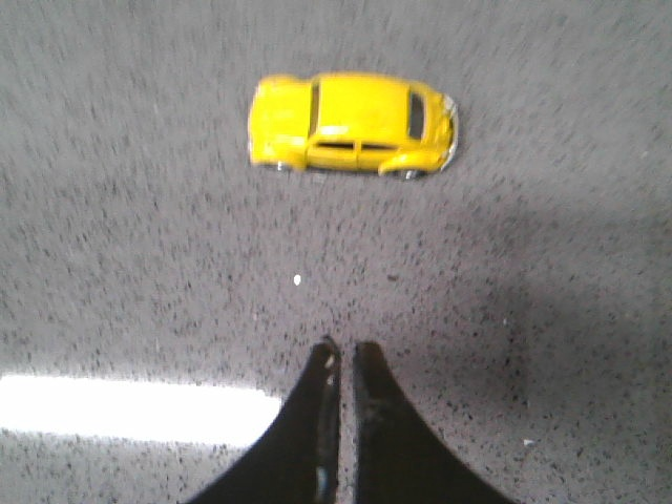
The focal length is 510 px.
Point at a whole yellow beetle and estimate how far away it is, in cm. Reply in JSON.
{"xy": [351, 126], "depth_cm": 24.6}
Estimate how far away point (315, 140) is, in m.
0.252
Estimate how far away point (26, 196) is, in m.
0.285
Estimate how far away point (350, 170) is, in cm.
28.0
